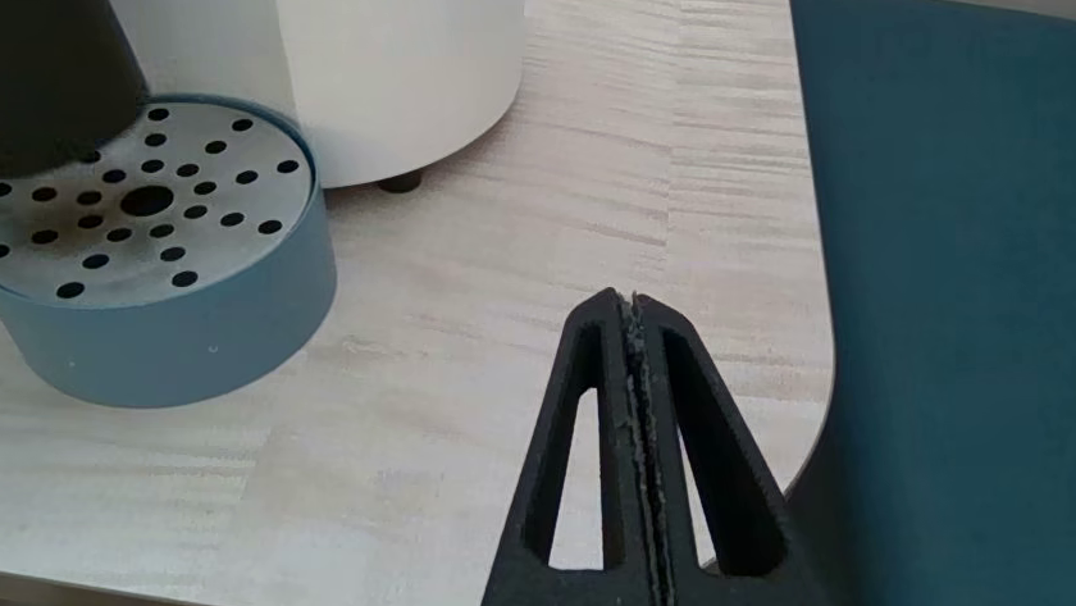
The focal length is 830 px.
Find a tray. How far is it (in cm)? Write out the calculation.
Pixel: (149, 278)
Edges: (8, 330), (321, 183)
Apparent size = √((321 - 8)² + (330 - 183)²) = 346 px
True size ≈ 11.4 cm
Distance = focal length · true size / apparent size = 830 · 11.4 / 346 = 27.3 cm
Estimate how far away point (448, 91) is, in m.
0.348
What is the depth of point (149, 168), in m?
0.308
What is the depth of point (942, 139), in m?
0.845
